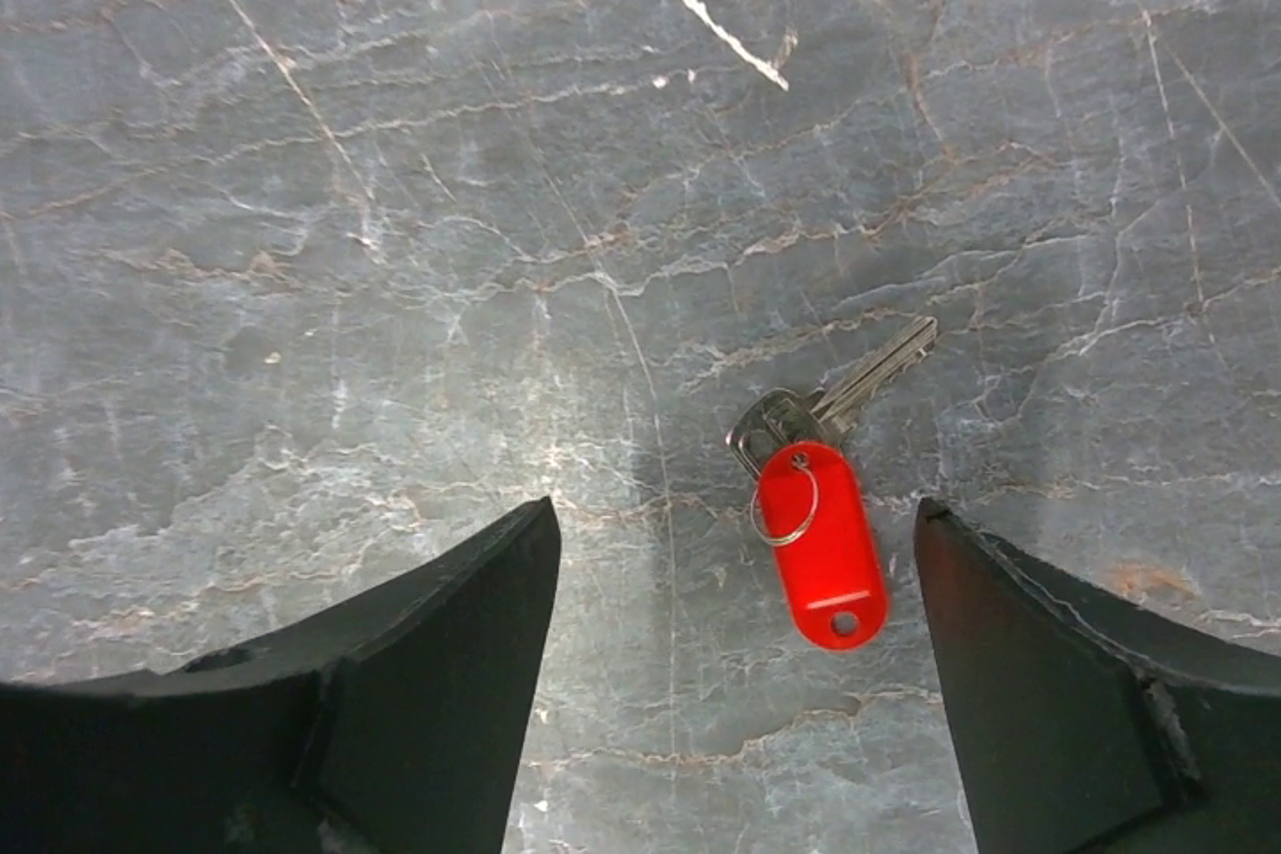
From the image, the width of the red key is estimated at 21 millimetres.
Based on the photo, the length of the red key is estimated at 47 millimetres.
